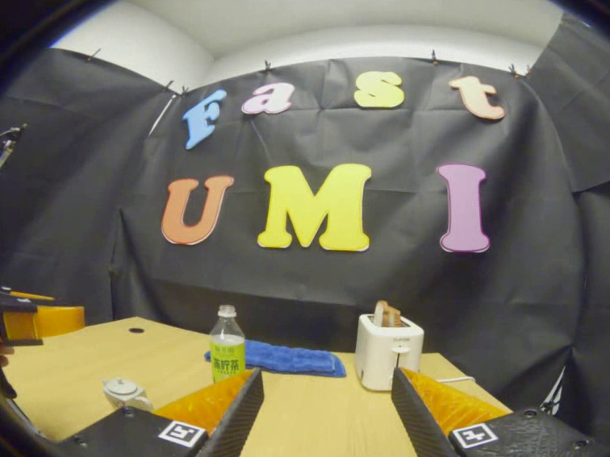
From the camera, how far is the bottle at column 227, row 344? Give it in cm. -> 38.0 cm from the camera.
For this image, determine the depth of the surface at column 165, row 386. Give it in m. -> Around 0.397 m.
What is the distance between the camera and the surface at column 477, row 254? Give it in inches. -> The camera is 24.3 in from the surface at column 477, row 254.
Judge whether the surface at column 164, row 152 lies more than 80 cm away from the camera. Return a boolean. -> True
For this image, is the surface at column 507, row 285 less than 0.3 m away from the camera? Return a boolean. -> False
